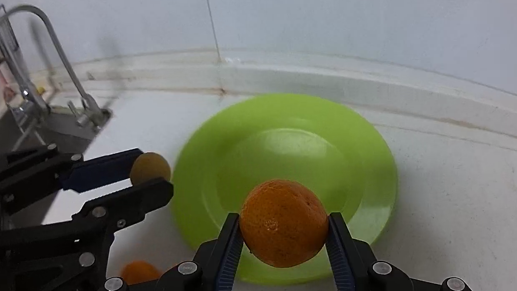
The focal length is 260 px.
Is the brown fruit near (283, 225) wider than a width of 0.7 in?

yes

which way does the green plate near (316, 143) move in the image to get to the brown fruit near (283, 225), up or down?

down

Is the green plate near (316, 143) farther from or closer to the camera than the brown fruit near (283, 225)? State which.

farther

